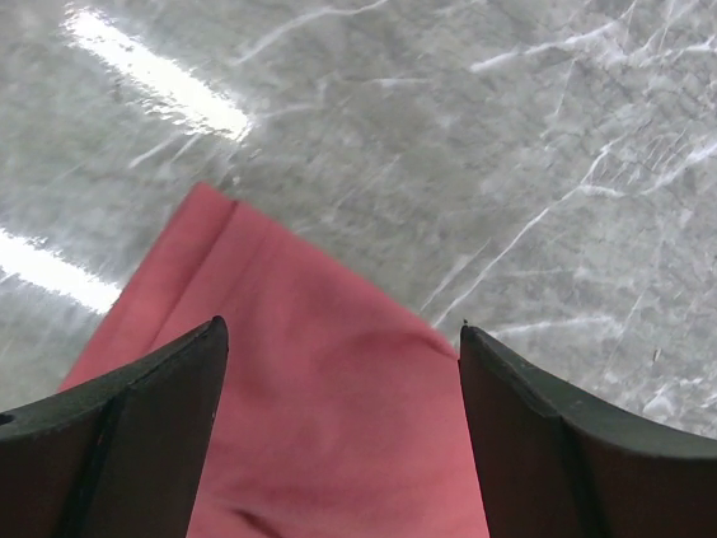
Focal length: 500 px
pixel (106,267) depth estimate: 7.5 inches
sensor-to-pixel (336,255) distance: 8.6 inches
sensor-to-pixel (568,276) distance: 10.2 inches
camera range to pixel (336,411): 9.1 inches
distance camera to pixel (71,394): 3.6 inches
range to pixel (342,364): 9.0 inches
